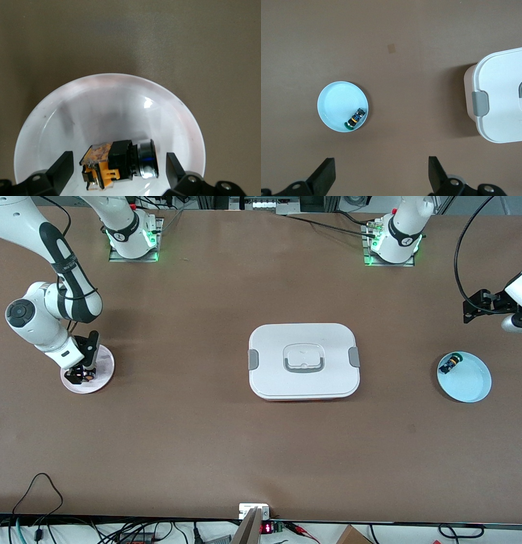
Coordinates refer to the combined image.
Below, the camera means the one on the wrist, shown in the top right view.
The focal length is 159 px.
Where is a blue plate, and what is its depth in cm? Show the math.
Location: (336, 102)
Edge pixels: (324, 88), (361, 125)
Size in pixels = sqrt((361 - 324)**2 + (125 - 88)**2) = 52 px
Actual size ~ 18.8 cm
Distance from the camera = focal length * actual size / size in pixels = 159 * 18.8 / 52 = 57.5 cm
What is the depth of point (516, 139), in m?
0.42
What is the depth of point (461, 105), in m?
0.55
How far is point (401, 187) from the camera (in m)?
0.62
